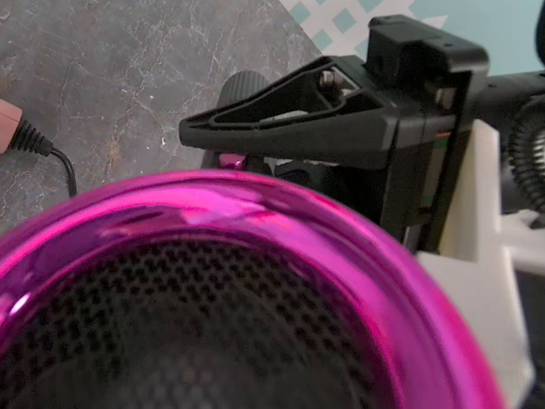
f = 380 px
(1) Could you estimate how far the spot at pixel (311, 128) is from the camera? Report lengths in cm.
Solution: 13.9
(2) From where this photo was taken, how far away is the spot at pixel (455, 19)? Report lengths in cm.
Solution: 60.4
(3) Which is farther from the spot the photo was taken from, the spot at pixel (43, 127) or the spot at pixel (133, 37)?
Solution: spot at pixel (133, 37)
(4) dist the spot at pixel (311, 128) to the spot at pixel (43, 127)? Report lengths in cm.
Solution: 24.2
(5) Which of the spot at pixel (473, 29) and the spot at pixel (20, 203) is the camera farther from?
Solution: spot at pixel (473, 29)
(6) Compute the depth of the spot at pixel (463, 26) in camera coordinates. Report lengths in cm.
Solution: 60.7
